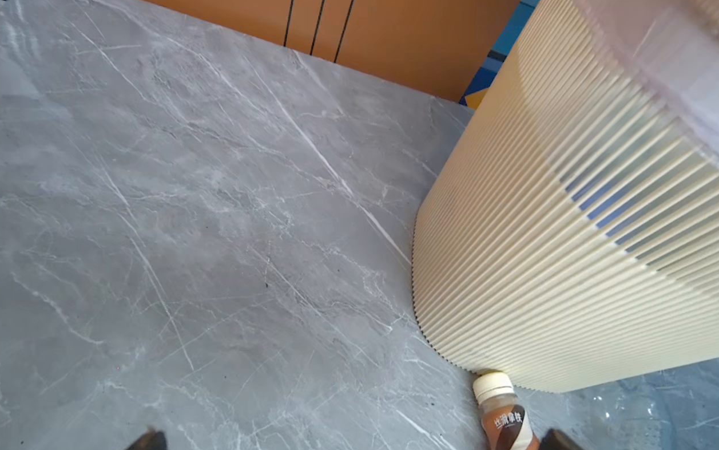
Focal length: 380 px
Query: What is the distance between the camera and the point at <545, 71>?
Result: Roughly 23.4 cm.
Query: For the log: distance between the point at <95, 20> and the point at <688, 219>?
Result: Estimated: 56.3 cm.
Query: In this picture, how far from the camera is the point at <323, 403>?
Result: About 30.1 cm.
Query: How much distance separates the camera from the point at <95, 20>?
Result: Its depth is about 44.0 cm.
